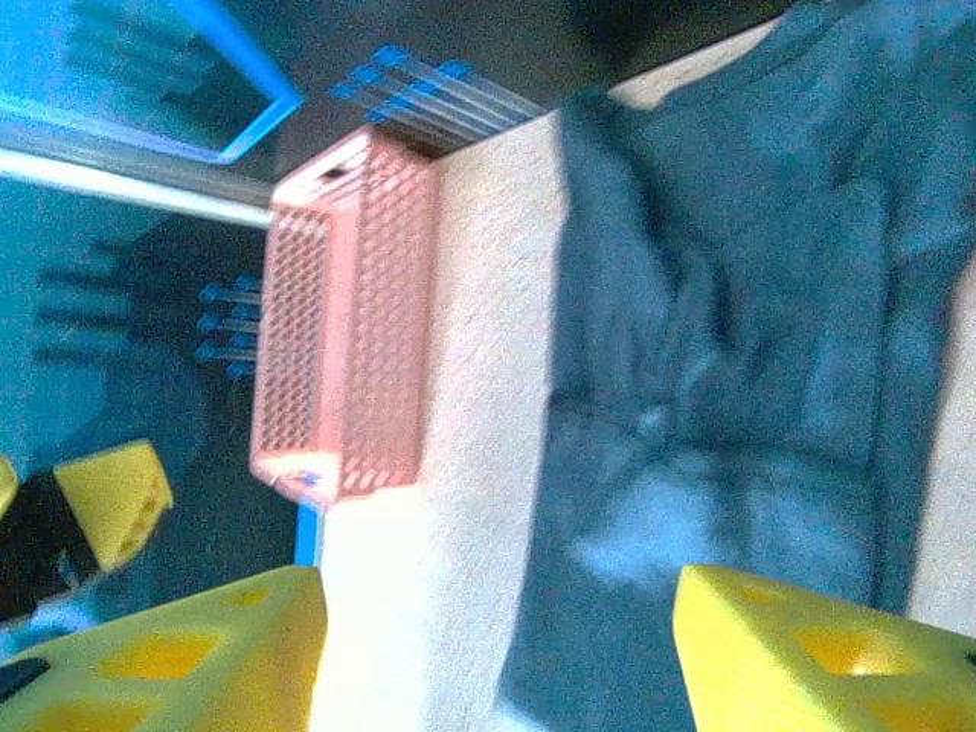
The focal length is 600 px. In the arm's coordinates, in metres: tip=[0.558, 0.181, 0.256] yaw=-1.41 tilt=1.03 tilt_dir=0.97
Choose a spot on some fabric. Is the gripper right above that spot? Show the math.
Fabric: at (767, 237)
Where the gripper would land: (954, 517)
Gap right in the picture ≈ -0.058 m
Gap up in the picture ≈ 0.137 m
Picture right, in the arm's axes = (cos(yaw), sin(yaw)) = (cos(-1.41), sin(-1.41)) = (0.160, -0.987)
Picture up, in the arm's axes = (-sin(yaw), cos(yaw)) = (0.987, 0.160)
Move = gap right * picture right + gap up * picture up = -0.058 * (0.160, -0.987) + 0.137 * (0.987, 0.160) = (0.126, 0.079) m
Goal = tip + move = (0.558, 0.181) + (0.126, 0.079) = (0.684, 0.260) m
Length of the move = sqrt(0.126^2 + 0.079^2) = 0.149 m
Lined up (within 0.02 m)? 0.149 >= 0.02, so no
